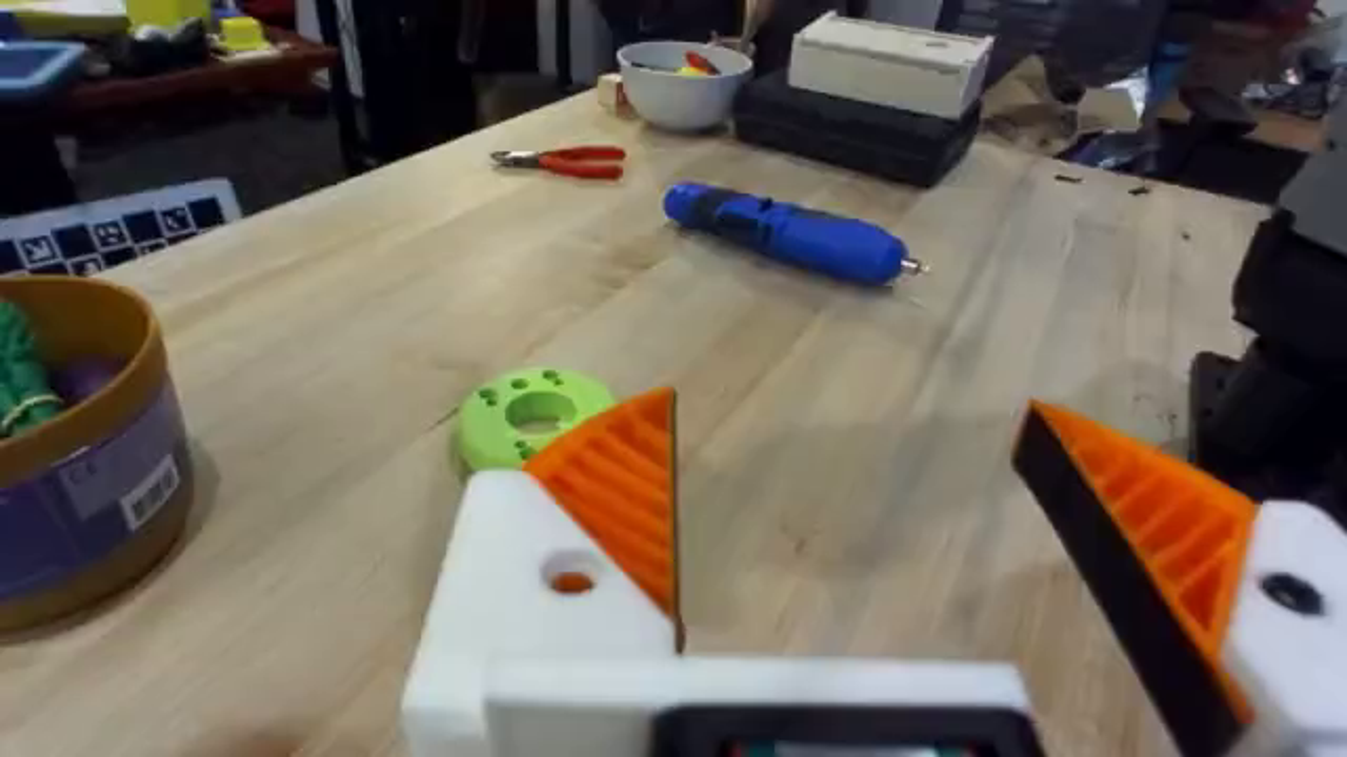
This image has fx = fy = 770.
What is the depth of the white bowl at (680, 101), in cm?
85.0
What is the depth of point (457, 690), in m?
0.112
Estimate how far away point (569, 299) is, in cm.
56.1
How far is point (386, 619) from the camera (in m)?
0.333
